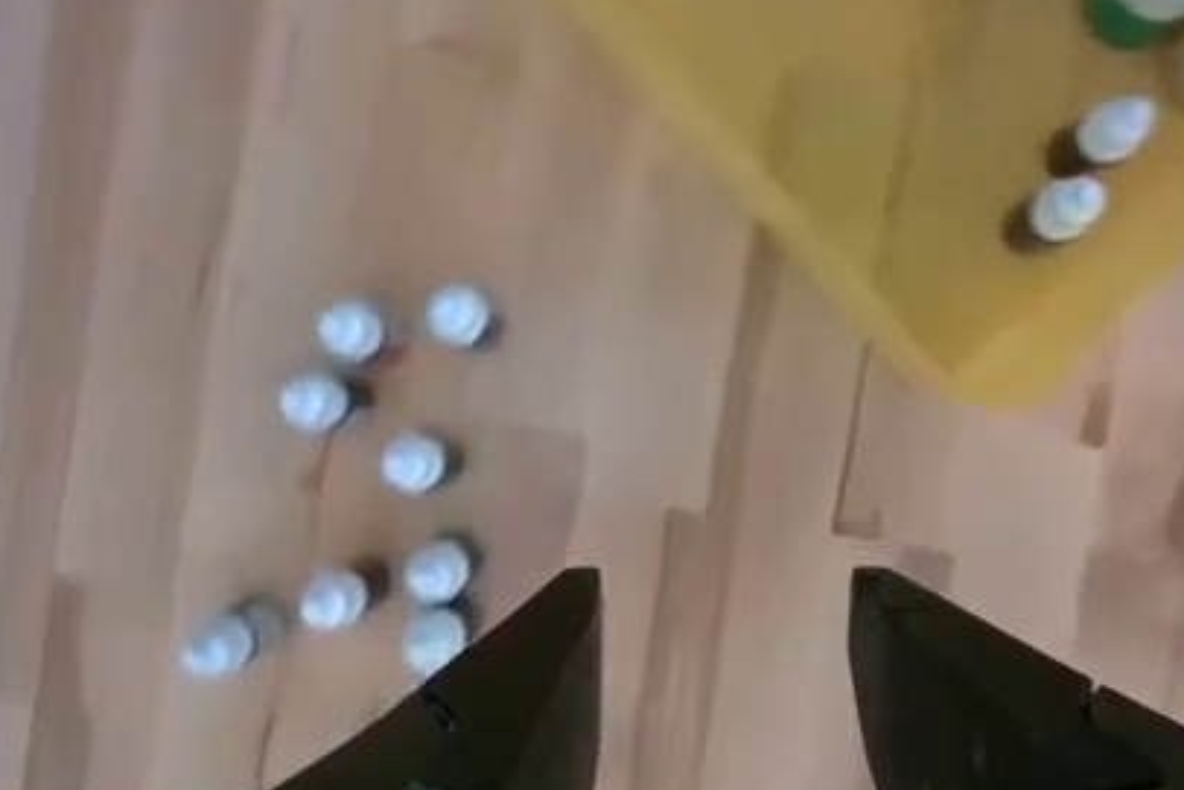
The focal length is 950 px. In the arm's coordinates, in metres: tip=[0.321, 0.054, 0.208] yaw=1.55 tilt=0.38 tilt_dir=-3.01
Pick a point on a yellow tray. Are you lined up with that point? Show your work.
Yellow tray: at (870, 68)
Spot straight below the gripper: (723, 522)
Gap right in the picture ≈ 0.051 m
Gap up in the picture ≈ 0.155 m
Picture right, in the arm's axes = (cos(yaw), sin(yaw)) = (cos(1.55), sin(1.55)) = (0.021, 1.000)
Picture up, in the arm's axes = (-sin(yaw), cos(yaw)) = (-1.000, 0.021)
Move = gap right × picture right + gap up × picture up = 0.051 × (0.021, 1.000) + 0.155 × (-1.000, 0.021) = (-0.154, 0.054) m
Goal = tip + move = (0.321, 0.054) + (-0.154, 0.054) = (0.167, 0.108) m
Distance to move = √((-0.154)² + 0.054²) = 0.163 m
Lined up (within 0.02 m)? 0.163 ≥ 0.02, so no
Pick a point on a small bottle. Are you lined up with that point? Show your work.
Small bottle: at (1057, 214)
Spot straight below the gripper: (723, 522)
Gap right in the picture ≈ 0.100 m
Gap up in the picture ≈ 0.095 m
Picture right, in the arm's axes = (cos(yaw), sin(yaw)) = (cos(1.55), sin(1.55)) = (0.021, 1.000)
Picture up, in the arm's axes = (-sin(yaw), cos(yaw)) = (-1.000, 0.021)
Move = gap right × picture right + gap up × picture up = 0.100 × (0.021, 1.000) + 0.095 × (-1.000, 0.021) = (-0.093, 0.102) m
Goal = tip + move = (0.321, 0.054) + (-0.093, 0.102) = (0.228, 0.156) m
Distance to move = √((-0.093)² + 0.102²) = 0.138 m
Lined up (within 0.02 m)? 0.138 ≥ 0.02, so no
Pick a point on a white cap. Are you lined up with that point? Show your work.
White cap: at (435, 622)
Spot straight below the gripper: (723, 522)
Gap right in the picture ≈ -0.088 m
Gap up in the picture ≈ -0.029 m
Picture right, in the arm's axes = (cos(yaw), sin(yaw)) = (cos(1.55), sin(1.55)) = (0.021, 1.000)
Picture up, in the arm's axes = (-sin(yaw), cos(yaw)) = (-1.000, 0.021)
Move = gap right × picture right + gap up × picture up = -0.088 × (0.021, 1.000) + (-0.029) × (-1.000, 0.021) = (0.027, -0.089) m
Goal = tip + move = (0.321, 0.054) + (0.027, -0.089) = (0.348, -0.035) m
Distance to move = √(0.027² + (-0.089)²) = 0.093 m
Lined up (within 0.02 m)? 0.093 ≥ 0.02, so no
